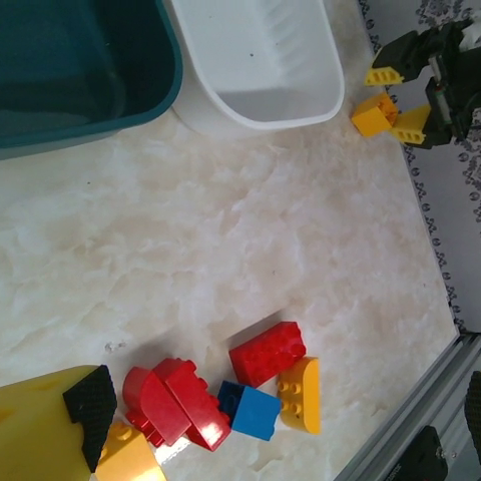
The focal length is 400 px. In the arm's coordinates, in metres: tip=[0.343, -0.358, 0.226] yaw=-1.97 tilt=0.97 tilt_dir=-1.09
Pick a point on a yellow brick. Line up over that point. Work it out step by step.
Yellow brick: pixel (301, 394)
Spot straight below the gripper: (60, 355)
Error right in the picture ≈ 0.177 m
Error up in the picture ≈ -0.034 m
Picture right, in the arm's axes = (cos(yaw), sin(yaw)) = (cos(-1.97), sin(-1.97)) = (-0.389, -0.921)
Picture up, in the arm's axes = (-sin(yaw), cos(yaw)) = (0.921, -0.389)
Move = error right × picture right + error up × picture up = 0.177 × (-0.389, -0.921) + (-0.034) × (0.921, -0.389) = (-0.100, -0.150) m
New position = tip + move = (0.343, -0.358) + (-0.100, -0.150) = (0.243, -0.508) m
Length of the move = √((-0.100)² + (-0.150)²) = 0.180 m
Lined up before the move (within 0.02 m)? 0.180 ≥ 0.02, so no
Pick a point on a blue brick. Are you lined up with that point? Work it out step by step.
Blue brick: pixel (250, 411)
Spot straight below the gripper: (60, 355)
Error right in the picture ≈ 0.124 m
Error up in the picture ≈ -0.041 m
Picture right, in the arm's axes = (cos(yaw), sin(yaw)) = (cos(-1.97), sin(-1.97)) = (-0.389, -0.921)
Picture up, in the arm's axes = (-sin(yaw), cos(yaw)) = (0.921, -0.389)
Move = error right × picture right + error up × picture up = 0.124 × (-0.389, -0.921) + (-0.041) × (0.921, -0.389) = (-0.086, -0.098) m
New position = tip + move = (0.343, -0.358) + (-0.086, -0.098) = (0.257, -0.456) m
Length of the move = √((-0.086)² + (-0.098)²) = 0.130 m
Lined up (within 0.02 m)? 0.130 ≥ 0.02, so no
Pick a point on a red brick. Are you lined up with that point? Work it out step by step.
Red brick: pixel (267, 353)
Spot straight below the gripper: (60, 355)
Error right in the picture ≈ 0.147 m
Error up in the picture ≈ 0.000 m
Picture right, in the arm's axes = (cos(yaw), sin(yaw)) = (cos(-1.97), sin(-1.97)) = (-0.389, -0.921)
Picture up, in the arm's axes = (-sin(yaw), cos(yaw)) = (0.921, -0.389)
Move = error right × picture right + error up × picture up = 0.147 × (-0.389, -0.921) + 0.000 × (0.921, -0.389) = (-0.057, -0.135) m
New position = tip + move = (0.343, -0.358) + (-0.057, -0.135) = (0.286, -0.493) m
Length of the move = √((-0.057)² + (-0.135)²) = 0.147 m
Lined up (within 0.02 m)? 0.147 ≥ 0.02, so no
